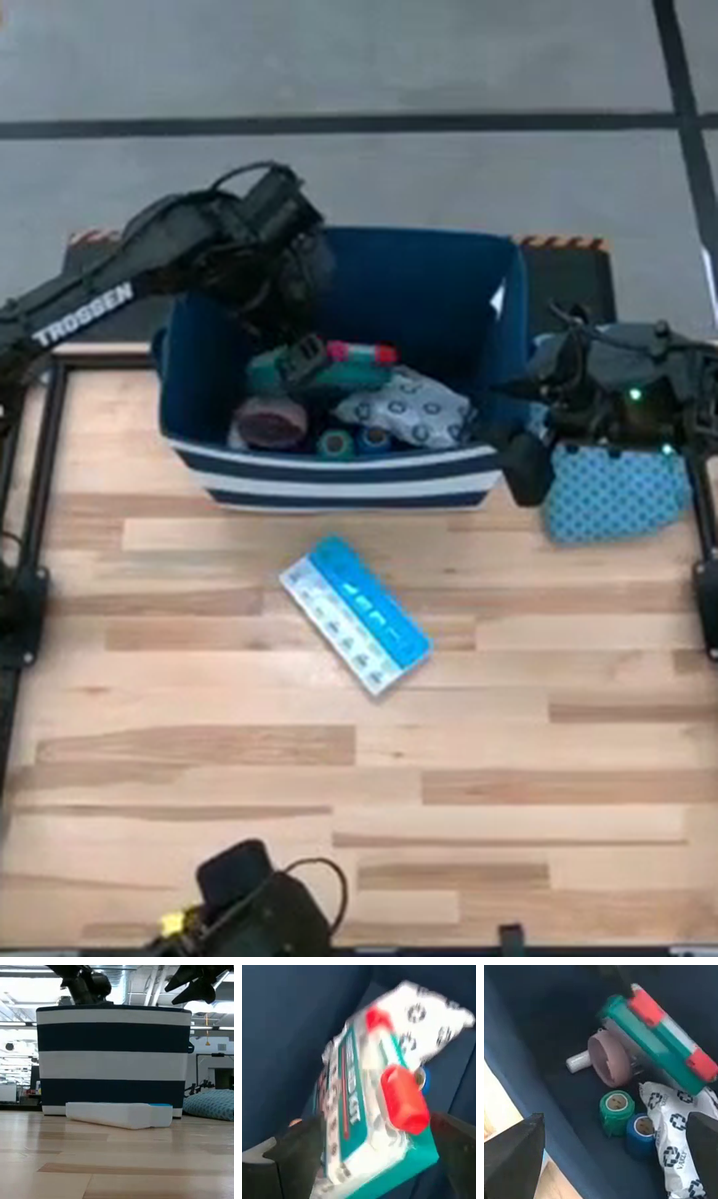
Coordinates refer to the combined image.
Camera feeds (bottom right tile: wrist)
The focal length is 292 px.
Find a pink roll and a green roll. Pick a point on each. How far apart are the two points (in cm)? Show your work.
Pink roll: at (609, 1058), depth: about 40.9 cm
Green roll: at (615, 1110), depth: about 40.0 cm
Gap in the image plane: about 7.2 cm
Depth gap = 40.9 - 40.0 = 0.9 cm
Total distance = sqrt(gap in the image plane^2 + depth gap^2) = sqrt(7.2^2 + 0.9^2) = 7.3 cm
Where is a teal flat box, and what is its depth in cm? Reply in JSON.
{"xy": [654, 1036], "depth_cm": 31.1}
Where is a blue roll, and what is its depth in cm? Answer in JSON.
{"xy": [639, 1130], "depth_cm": 37.7}
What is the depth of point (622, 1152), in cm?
41.0
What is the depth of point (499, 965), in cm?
36.7
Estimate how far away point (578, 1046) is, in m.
0.508
